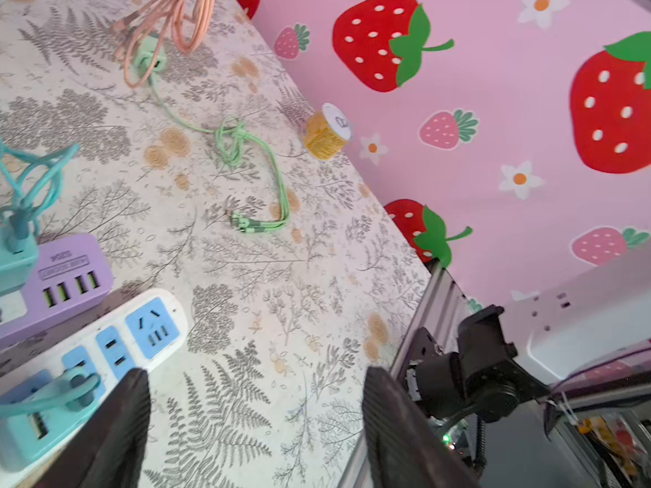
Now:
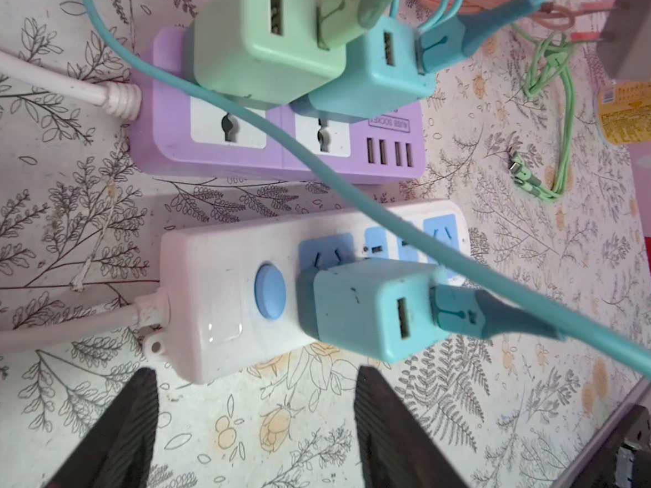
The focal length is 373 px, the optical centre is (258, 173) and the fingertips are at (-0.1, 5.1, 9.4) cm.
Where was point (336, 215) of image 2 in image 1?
[27, 363]
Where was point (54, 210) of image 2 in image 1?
out of view
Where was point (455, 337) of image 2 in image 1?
[218, 377]
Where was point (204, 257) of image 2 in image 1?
out of view
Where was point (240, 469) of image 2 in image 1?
out of view
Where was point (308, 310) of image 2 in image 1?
[9, 452]
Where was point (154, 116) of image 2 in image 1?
out of view
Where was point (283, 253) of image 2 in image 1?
out of view
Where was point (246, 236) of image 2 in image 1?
out of view
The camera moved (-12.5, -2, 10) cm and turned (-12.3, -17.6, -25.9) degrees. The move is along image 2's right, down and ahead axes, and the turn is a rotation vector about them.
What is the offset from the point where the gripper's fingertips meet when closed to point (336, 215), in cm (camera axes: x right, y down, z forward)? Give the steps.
In image 1: (27, 363)
Lens distortion: small
With the camera's turn undone = (27, 363) rotated by (12.3, 17.6, 25.9) degrees = (138, 182)
Parallax in x = 138 - 336 = -198 px
Pixels from centre = 138 - 258 = -120 px
Depth = (focal length * move right - pixels from centre * move ahead) / parallax = (373 * (-12.5) - (-120) * 10) / (-198) = (-4662.5 - (-1200)) / (-198) = -3462.5 / (-198) = 17.5 cm
Right of the camera: about 3.6 cm
Down from the camera: about 1.8 cm
From the fingertips = (right, down, depth) - fingertips = (3.6, 1.8, 17.5) - (-0.1, 5.1, 9.4) = (3.7, -3.3, 8.1) cm
Between the fingers? no
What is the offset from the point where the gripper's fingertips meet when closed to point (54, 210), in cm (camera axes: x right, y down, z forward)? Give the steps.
In image 1: out of view, so can't triangulate
Estimated depth: about 13.9 cm
Right of the camera: about -7.6 cm
Down from the camera: about 1.2 cm
From the fingertips = (right, down, depth) - fingertips = (-7.6, 1.2, 13.9) - (-0.1, 5.1, 9.4) = (-7.5, -3.9, 4.5) cm
Between the fingers? no
